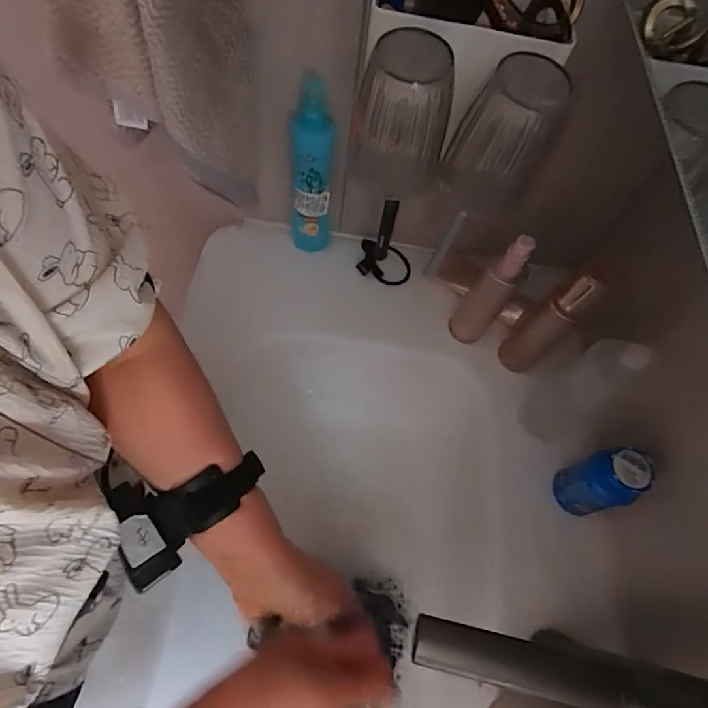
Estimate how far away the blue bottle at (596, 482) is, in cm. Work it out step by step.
Opposite edges: (552, 493), (653, 467)
Physical span: about 9.7 cm
Span in the image = sqrt((653 - 552)^2 + (493 - 467)^2) = 104 px
Focal length: about 440 px
Depth = focal length * physical span / span in the image = 440 * 9.7 / 104 = 41.0 cm
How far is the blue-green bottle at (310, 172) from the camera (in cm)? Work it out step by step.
Opposite edges: (313, 70), (312, 252)
Physical span: about 20.0 cm
Span in the image = sqrt((313 - 312)^2 + (252 - 70)^2) = 182 px
Depth = focal length * physical span / span in the image = 440 * 20.0 / 182 = 48.4 cm
